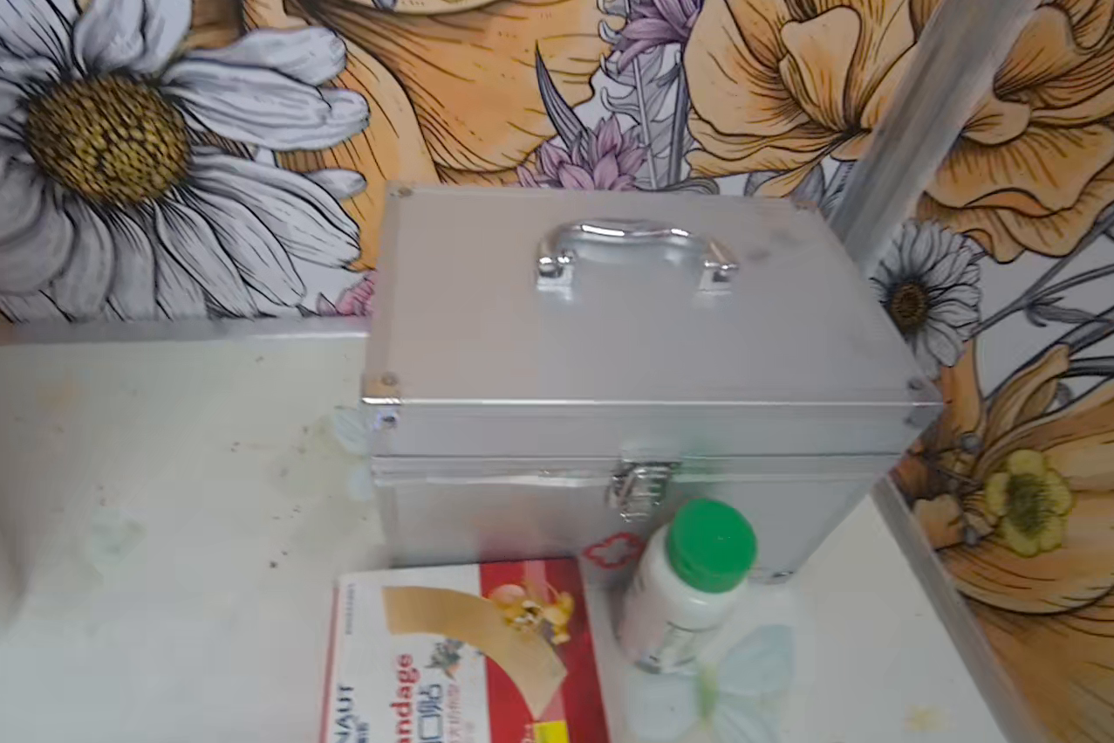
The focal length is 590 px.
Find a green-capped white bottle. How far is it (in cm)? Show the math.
Position in the image: (693, 583)
Edges: (639, 565), (732, 608)
Apparent size = sqrt((732 - 639)^2 + (608 - 565)^2) = 102 px
Physical size ≈ 4.7 cm
Depth = focal length * physical size / apparent size = 590 * 4.7 / 102 = 27.2 cm
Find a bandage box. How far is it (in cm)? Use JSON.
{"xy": [463, 693], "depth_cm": 28.0}
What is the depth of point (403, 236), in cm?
29.8
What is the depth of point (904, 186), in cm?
46.5
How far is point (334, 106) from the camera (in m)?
0.401
